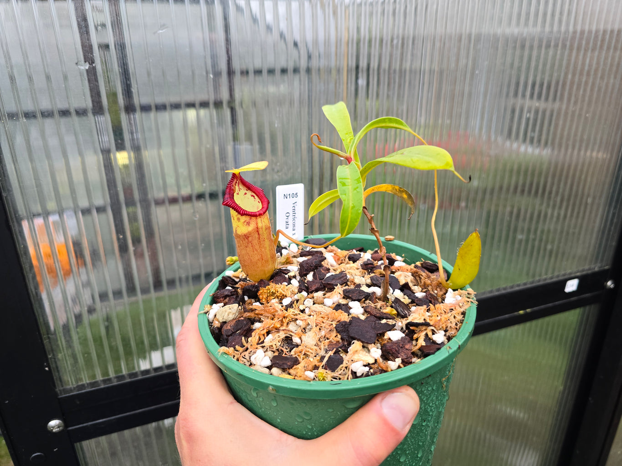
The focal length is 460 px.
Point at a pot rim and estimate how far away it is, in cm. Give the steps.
Pixel: (338, 385)
Opposite edges: (215, 363), (467, 340)
Span in the image = sqrt((467 - 215)**2 + (363 - 340)**2) = 253 px
True span ~ 12.5 cm
Distance from the camera = focal length * true span / span in the image = 460 * 12.5 / 253 = 22.7 cm
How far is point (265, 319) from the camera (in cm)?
27.7
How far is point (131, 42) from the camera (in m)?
0.315
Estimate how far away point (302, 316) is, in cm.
26.9
